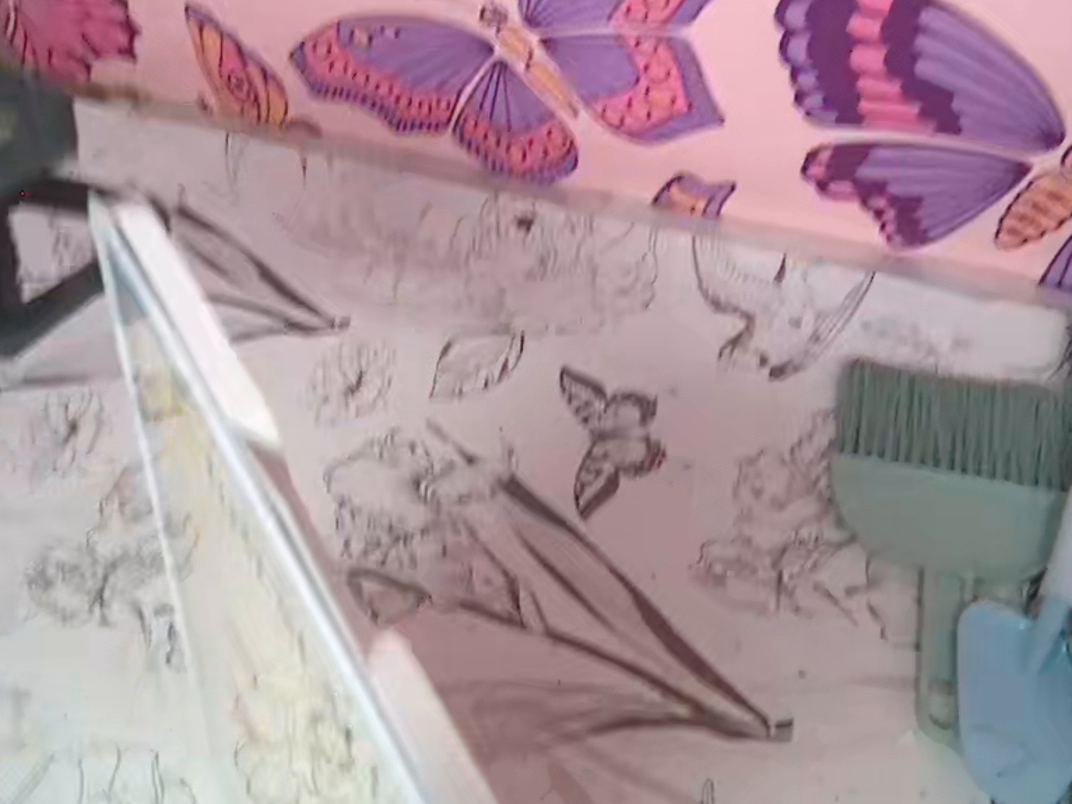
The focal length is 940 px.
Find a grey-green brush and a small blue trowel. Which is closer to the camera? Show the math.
Grey-green brush: pixel (948, 452), depth ≈ 49.8 cm
Small blue trowel: pixel (1023, 684), depth ≈ 43.0 cm
Depths: 43.0 < 49.8
Closer: small blue trowel
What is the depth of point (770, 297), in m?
0.572
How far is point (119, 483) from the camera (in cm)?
55.2
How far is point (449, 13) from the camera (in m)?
0.593
